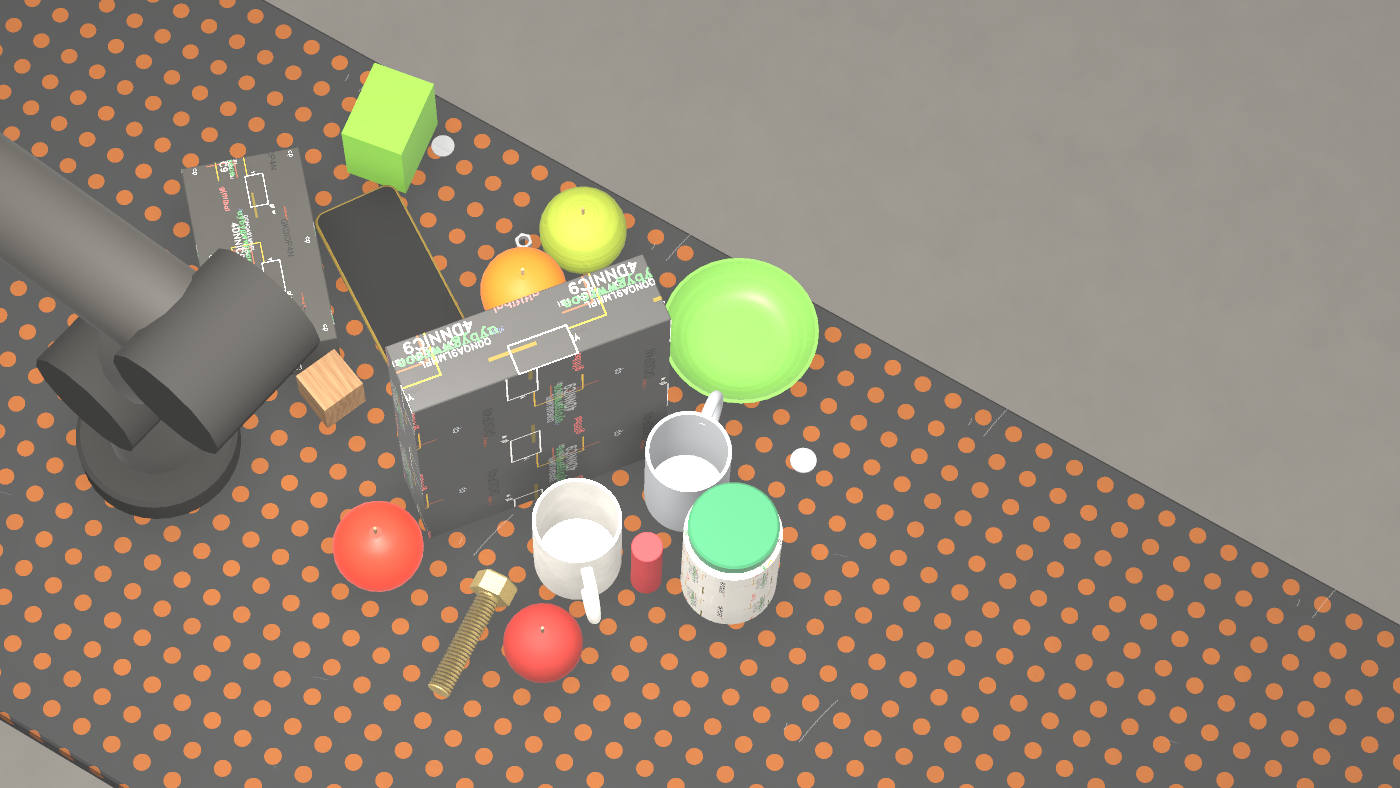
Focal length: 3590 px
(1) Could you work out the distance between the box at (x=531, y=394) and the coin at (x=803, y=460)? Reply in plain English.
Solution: I get 0.32 m.
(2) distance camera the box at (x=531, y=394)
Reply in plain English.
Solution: I'd estimate 2.74 m.
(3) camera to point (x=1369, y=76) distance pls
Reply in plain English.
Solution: Close to 3.96 m.
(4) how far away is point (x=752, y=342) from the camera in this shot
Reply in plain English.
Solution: The depth is 3.01 m.
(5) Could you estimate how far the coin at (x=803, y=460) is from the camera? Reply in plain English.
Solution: Around 2.98 m.
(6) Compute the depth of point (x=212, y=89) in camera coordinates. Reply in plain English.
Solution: Depth: 3.09 m.
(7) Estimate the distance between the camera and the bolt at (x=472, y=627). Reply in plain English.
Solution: The bolt at (x=472, y=627) sits about 2.89 m away.
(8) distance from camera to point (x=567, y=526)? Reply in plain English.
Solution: 2.95 m, roughly.
